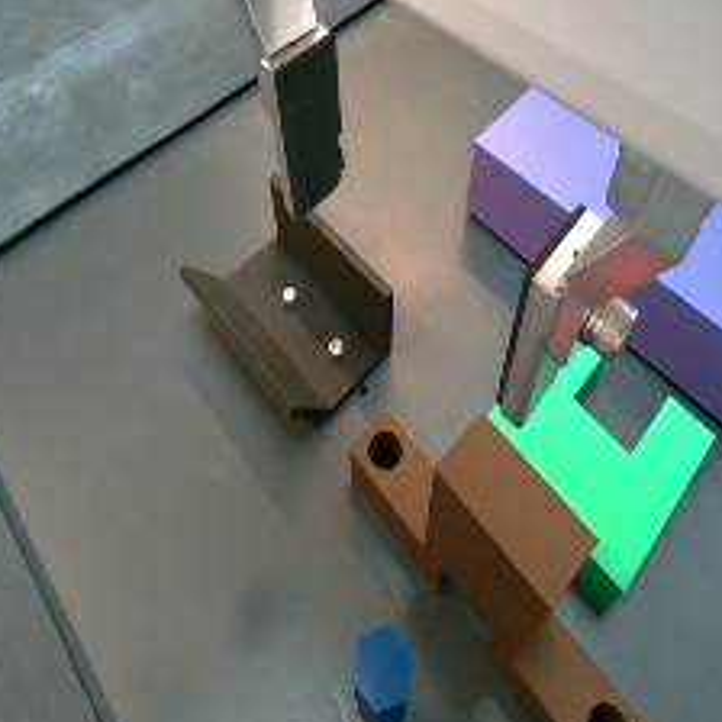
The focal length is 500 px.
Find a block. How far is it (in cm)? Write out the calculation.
Pixel: (385, 662)
Endpoints: (354, 681), (412, 687)
Size in the image = √((412 - 354)² + (687 - 681)²) = 58 px
Actual size ≈ 2.2 cm
Depth = focal length · actual size / size in the image = 500 · 2.2 / 58 = 19.0 cm
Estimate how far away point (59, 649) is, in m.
0.263
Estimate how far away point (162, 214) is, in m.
0.415
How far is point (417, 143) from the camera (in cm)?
45.3
